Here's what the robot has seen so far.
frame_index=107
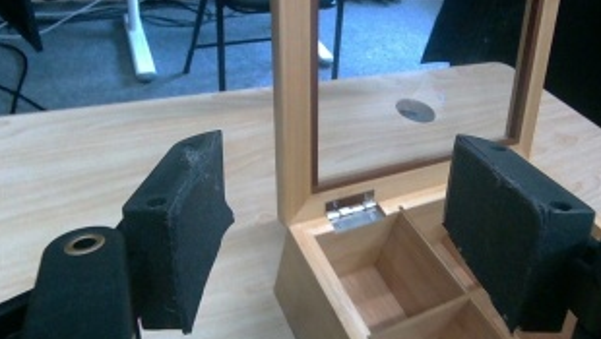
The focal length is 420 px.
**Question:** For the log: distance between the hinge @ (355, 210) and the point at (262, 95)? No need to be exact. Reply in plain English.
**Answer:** Straight line: 25 cm.

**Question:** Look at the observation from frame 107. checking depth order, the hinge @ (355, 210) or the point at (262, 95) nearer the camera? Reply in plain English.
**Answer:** Pretty sure it's the hinge @ (355, 210).

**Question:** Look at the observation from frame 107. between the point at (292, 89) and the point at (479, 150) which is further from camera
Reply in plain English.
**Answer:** The point at (292, 89) is the farther one.

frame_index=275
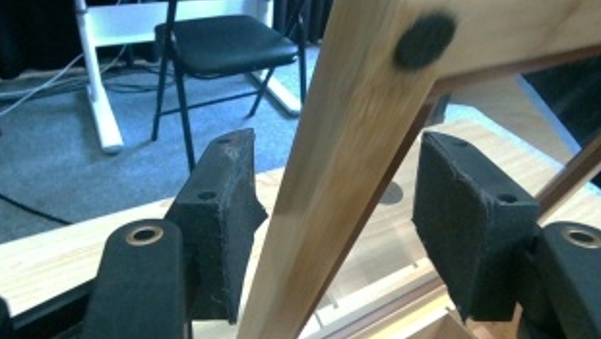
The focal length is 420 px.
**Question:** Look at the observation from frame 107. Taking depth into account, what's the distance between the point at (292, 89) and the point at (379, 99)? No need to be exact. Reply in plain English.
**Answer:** I'd say 7 cm.

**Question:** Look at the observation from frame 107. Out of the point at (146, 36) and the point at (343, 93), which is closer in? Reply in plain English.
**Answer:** The point at (343, 93), I think.

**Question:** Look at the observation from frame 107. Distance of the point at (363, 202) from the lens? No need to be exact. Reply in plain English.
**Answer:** Estimated at 28 cm.

